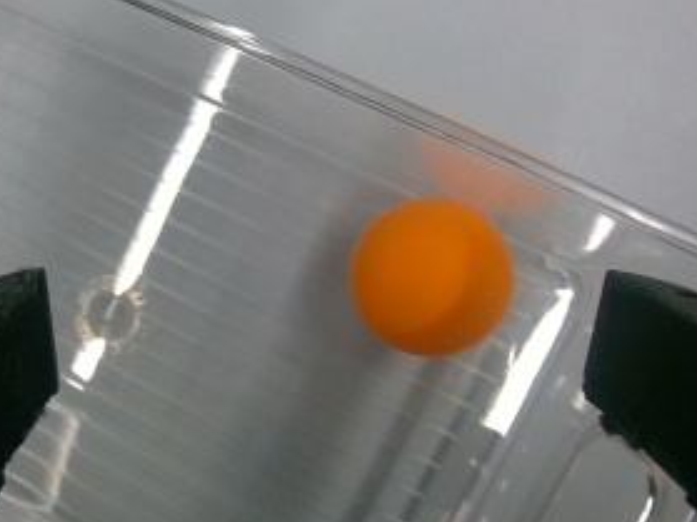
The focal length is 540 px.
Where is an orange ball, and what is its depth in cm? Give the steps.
Location: (430, 275)
Endpoints: (376, 221), (489, 334)
Span in the image = √((489 − 376)² + (334 − 221)²) = 160 px
True span ≈ 3.8 cm
Distance from the camera = focal length × true span / span in the image = 540 × 3.8 / 160 = 12.8 cm
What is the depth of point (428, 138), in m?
0.17
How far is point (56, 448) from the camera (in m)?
0.19
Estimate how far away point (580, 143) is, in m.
0.16
